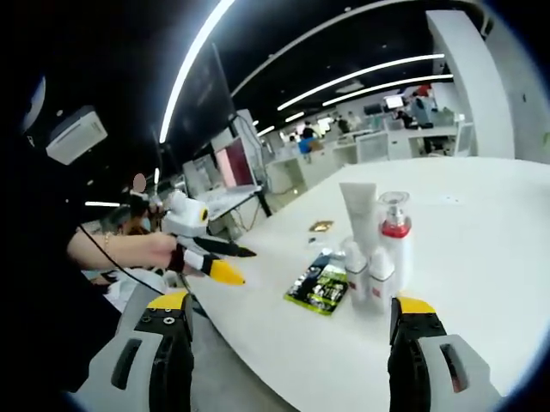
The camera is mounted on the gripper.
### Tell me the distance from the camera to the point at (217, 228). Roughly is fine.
about 178 cm

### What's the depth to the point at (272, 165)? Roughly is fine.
about 382 cm

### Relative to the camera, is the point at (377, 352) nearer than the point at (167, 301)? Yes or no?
no

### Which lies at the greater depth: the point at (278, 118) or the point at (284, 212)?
the point at (278, 118)

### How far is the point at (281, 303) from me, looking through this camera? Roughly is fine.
about 32 cm

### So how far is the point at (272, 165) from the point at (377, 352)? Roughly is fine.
about 387 cm

